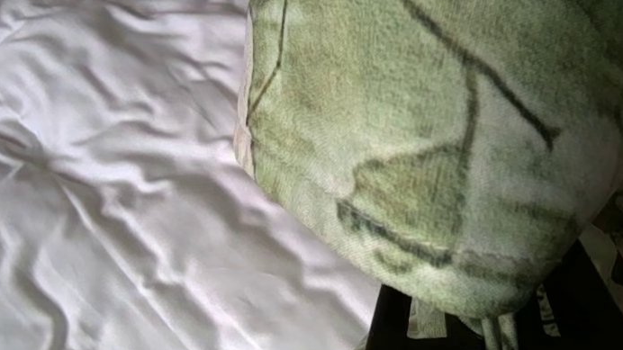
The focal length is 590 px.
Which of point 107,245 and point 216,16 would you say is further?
point 216,16

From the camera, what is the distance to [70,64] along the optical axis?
469mm

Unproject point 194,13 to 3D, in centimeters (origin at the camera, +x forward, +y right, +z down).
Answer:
(49.6, -9.2, -13.0)

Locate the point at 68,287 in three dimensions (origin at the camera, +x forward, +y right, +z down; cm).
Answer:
(38.7, -14.6, 6.9)

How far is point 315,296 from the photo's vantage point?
1.199ft

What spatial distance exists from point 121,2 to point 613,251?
42.5 centimetres

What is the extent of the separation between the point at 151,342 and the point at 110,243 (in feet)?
0.238

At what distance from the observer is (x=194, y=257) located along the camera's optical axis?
1.267 ft

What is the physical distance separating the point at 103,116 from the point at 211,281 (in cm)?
15.3

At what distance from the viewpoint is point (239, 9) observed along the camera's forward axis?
1.638 feet

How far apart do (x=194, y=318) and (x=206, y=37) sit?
224mm

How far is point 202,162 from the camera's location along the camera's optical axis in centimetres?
42.2

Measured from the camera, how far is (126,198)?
41.3cm

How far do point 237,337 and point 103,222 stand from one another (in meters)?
0.119

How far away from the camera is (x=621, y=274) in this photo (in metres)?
0.353

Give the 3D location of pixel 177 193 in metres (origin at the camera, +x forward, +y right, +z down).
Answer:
(0.410, -0.087, 0.013)

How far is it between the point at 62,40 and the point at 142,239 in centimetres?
18.2

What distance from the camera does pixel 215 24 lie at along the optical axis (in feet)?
1.596

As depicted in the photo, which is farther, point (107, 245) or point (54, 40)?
point (54, 40)

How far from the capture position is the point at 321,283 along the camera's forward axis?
1.210 ft
